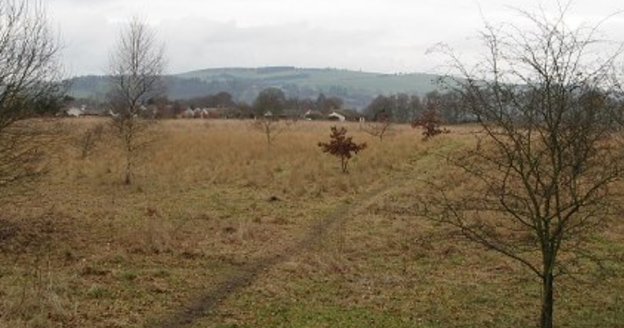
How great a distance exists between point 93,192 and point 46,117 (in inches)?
242

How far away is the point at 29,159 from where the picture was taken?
16.5m

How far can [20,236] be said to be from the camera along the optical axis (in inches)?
609

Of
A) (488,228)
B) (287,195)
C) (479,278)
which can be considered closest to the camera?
(479,278)

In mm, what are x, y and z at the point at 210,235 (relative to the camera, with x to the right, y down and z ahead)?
(-2427, 1730, 16226)

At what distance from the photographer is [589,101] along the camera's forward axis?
8.19 meters

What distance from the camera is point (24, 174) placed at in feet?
53.8

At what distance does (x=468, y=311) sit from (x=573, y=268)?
3668 mm

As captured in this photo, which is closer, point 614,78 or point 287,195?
point 614,78

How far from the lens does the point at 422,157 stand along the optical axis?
3544cm

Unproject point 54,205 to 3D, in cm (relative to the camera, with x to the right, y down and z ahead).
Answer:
(-756, 122, 2023)

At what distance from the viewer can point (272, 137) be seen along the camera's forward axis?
128 feet

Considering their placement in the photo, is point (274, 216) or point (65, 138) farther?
point (65, 138)

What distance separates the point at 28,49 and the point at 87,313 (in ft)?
28.1

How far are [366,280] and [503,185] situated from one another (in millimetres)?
4479

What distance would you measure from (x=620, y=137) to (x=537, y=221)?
5205mm

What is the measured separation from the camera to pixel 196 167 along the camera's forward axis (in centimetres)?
2929

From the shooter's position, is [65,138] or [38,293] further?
[65,138]

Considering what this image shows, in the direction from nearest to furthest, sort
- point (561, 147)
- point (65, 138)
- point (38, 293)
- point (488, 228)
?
point (561, 147) < point (38, 293) < point (488, 228) < point (65, 138)

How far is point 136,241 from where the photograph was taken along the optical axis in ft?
49.0

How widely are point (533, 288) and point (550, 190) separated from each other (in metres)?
4.03

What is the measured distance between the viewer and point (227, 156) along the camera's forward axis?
107 feet

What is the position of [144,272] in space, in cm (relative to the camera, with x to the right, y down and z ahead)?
(-304, 198, 1241)
